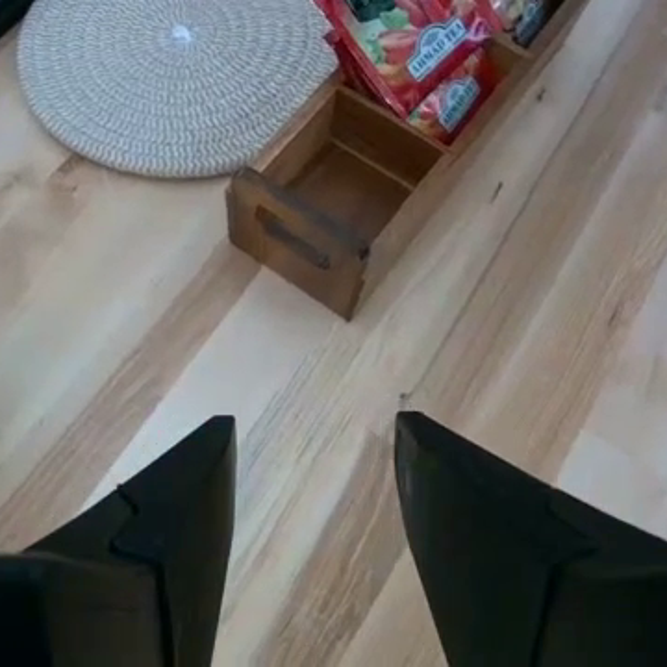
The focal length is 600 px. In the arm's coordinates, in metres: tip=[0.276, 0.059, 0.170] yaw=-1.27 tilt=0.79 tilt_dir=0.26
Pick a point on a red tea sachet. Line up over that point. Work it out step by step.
Red tea sachet: at (449, 108)
Spot straight below the gripper: (272, 550)
Offset right in the image ~ 0.087 m
Offset up in the image ~ 0.202 m
Image right, in the arm's axes = (cos(yaw), sin(yaw)) = (cos(-1.27), sin(-1.27)) = (0.296, -0.955)
Image up, in the arm's axes = (-sin(yaw), cos(yaw)) = (0.955, 0.296)
Move = offset right * image right + offset up * image up = 0.087 * (0.296, -0.955) + 0.202 * (0.955, 0.296) = (0.219, -0.023) m
New position = tip + move = (0.276, 0.059) + (0.219, -0.023) = (0.495, 0.036) m
Distance to move = sqrt(0.219**2 + (-0.023)**2) = 0.220 m
Lined up to begin with (within 0.02 m)? 0.220 >= 0.02, so no
